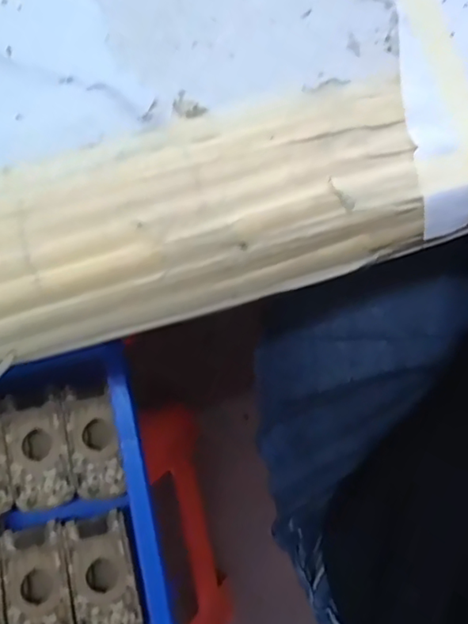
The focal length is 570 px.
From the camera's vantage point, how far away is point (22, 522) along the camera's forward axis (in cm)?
51.5

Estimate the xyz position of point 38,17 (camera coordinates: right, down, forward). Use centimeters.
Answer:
(-8.7, -13.4, 25.5)

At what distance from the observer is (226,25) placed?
246 millimetres

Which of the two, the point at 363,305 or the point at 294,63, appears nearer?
the point at 294,63

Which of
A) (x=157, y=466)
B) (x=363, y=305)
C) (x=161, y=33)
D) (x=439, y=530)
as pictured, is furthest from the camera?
(x=157, y=466)

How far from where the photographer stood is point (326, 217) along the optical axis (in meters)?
0.231

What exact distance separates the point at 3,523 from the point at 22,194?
1.194ft

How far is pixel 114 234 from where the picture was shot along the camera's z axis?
234 millimetres

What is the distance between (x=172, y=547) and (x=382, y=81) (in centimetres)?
69.8

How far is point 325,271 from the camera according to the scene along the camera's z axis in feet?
0.808

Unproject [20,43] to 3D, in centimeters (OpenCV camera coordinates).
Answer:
(-9.4, -12.1, 25.5)

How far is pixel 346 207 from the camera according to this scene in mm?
230

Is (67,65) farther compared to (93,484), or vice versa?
(93,484)

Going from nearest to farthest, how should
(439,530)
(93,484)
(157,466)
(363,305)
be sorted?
(439,530) → (363,305) → (93,484) → (157,466)

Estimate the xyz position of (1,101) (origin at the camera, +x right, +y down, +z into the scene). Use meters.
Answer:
(-0.101, -0.093, 0.253)

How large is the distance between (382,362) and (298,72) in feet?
0.651

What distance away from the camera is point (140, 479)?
0.466 meters

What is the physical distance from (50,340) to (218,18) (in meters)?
0.159

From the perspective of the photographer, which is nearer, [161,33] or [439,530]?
[161,33]

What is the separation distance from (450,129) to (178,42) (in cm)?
12.6

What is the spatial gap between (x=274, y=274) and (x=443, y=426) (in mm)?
180

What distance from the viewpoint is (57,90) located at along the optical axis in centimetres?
25.1

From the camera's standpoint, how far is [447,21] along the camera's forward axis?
238mm
